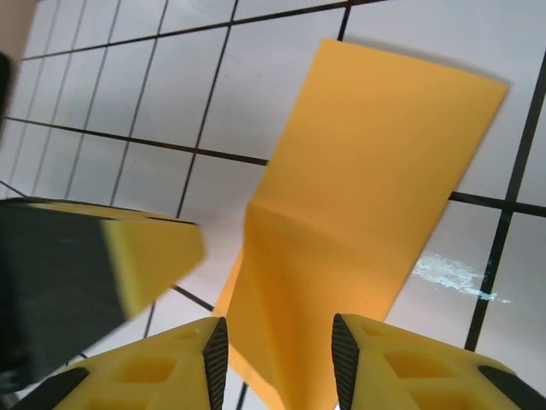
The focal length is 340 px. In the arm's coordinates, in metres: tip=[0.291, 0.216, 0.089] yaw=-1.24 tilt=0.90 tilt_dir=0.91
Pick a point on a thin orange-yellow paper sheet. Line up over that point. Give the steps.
Thin orange-yellow paper sheet: at (386, 128)
Spot straight below the gripper: (379, 316)
Gap right in the picture ≈ 0.013 m
Gap up in the picture ≈ 0.091 m
Picture right, in the arm's axes = (cos(yaw), sin(yaw)) = (cos(-1.24), sin(-1.24)) = (0.325, -0.946)
Picture up, in the arm's axes = (-sin(yaw), cos(yaw)) = (0.946, 0.325)
Move = gap right * picture right + gap up * picture up = 0.013 * (0.325, -0.946) + 0.091 * (0.946, 0.325) = (0.090, 0.017) m
New position = tip + move = (0.291, 0.216) + (0.090, 0.017) = (0.381, 0.233) m
Distance to move = sqrt(0.090^2 + 0.017^2) = 0.092 m
Lined up to begin with (within 0.02 m)? 0.092 >= 0.02, so no
